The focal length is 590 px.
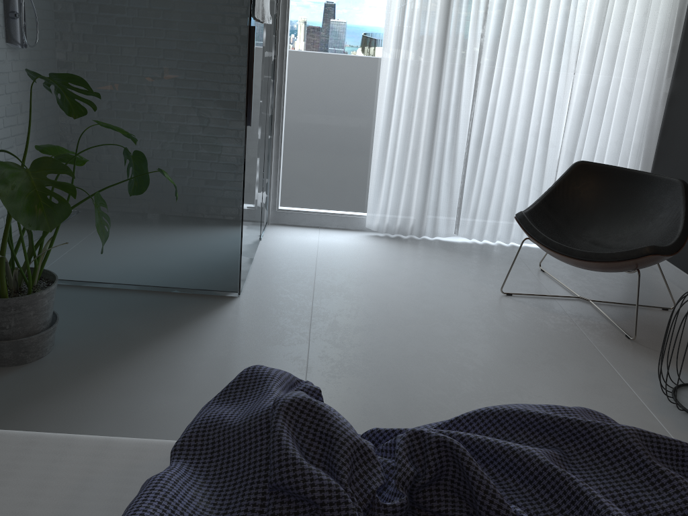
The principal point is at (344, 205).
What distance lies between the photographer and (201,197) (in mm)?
2760

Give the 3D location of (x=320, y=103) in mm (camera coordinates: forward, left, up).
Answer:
(3895, 157, 669)

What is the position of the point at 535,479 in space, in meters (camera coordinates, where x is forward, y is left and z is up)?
(0.92, -0.30, -0.43)

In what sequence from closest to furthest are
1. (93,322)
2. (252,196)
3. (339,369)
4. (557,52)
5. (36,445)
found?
1. (36,445)
2. (339,369)
3. (93,322)
4. (252,196)
5. (557,52)

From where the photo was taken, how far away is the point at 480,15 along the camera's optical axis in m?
3.65

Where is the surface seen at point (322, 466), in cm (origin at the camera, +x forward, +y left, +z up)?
(91, 3, -40)

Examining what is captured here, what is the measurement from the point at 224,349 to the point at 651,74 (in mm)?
3103

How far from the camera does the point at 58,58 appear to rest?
259 centimetres

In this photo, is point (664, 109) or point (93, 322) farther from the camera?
point (664, 109)

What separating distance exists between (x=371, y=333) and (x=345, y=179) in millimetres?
1588

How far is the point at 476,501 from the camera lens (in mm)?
870

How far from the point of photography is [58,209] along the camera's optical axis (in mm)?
1742

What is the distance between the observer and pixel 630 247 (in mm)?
3081

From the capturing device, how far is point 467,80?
12.3 feet

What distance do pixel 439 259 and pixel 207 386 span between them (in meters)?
1.87

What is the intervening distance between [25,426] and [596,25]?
3.60m

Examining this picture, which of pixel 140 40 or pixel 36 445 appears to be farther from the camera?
pixel 140 40

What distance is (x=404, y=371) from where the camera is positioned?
2346 millimetres

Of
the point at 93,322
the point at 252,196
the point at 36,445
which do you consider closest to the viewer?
the point at 36,445

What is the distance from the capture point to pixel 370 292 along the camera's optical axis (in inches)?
121

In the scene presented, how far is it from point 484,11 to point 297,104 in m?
1.30

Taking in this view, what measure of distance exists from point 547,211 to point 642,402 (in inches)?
49.7

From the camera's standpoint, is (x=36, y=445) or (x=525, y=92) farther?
(x=525, y=92)
